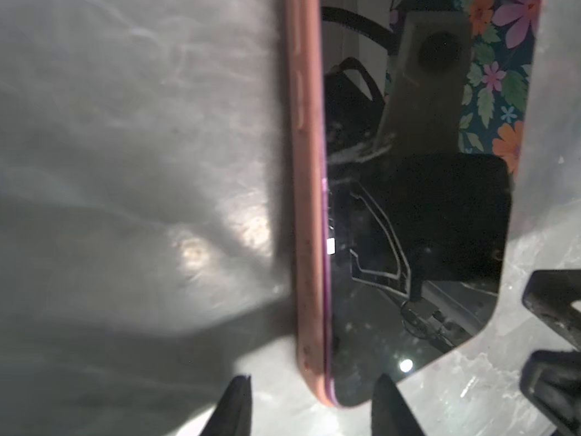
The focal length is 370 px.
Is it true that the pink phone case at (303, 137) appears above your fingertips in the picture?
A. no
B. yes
B
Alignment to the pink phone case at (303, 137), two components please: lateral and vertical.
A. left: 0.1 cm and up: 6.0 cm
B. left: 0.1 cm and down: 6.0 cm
A
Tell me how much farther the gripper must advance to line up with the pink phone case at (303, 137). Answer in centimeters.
1.6 cm
